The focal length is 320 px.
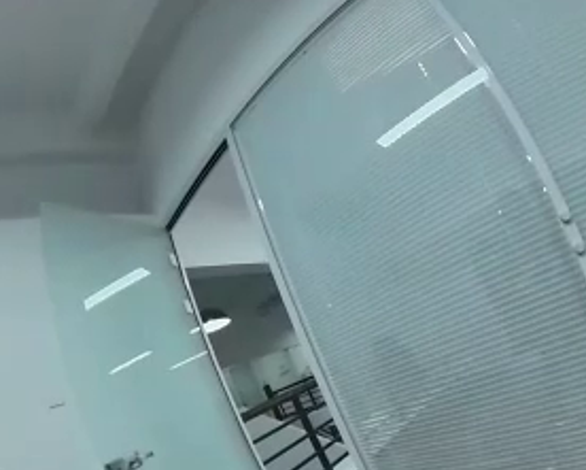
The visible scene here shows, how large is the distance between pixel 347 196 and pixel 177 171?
1.437 metres

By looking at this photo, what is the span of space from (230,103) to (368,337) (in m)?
1.516

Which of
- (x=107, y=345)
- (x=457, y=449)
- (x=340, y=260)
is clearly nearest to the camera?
(x=457, y=449)

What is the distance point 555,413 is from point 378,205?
100.0 cm

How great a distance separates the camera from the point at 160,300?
2226 mm

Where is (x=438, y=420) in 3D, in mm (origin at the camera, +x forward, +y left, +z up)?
(977, -526, -681)

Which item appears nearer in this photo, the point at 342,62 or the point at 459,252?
the point at 459,252

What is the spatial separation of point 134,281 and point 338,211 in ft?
5.065

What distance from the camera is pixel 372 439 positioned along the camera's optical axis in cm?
118.7

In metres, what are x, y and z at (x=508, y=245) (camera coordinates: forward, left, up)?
(0.886, -0.667, 0.006)

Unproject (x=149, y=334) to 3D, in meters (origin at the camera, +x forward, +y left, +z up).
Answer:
(2.058, 0.950, -0.580)

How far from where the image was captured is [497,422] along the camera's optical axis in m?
0.810

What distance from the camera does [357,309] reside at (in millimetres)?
1286

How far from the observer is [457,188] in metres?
1.033

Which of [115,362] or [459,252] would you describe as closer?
[459,252]

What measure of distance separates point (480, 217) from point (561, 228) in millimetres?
265

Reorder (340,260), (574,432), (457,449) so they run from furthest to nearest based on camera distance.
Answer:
1. (340,260)
2. (457,449)
3. (574,432)

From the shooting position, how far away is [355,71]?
1395 millimetres

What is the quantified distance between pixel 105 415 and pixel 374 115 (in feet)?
6.734

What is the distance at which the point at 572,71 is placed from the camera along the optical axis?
0.795m

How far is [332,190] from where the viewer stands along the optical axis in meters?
1.420

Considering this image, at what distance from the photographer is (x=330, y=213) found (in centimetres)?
141.9

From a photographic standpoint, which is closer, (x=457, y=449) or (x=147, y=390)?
(x=457, y=449)
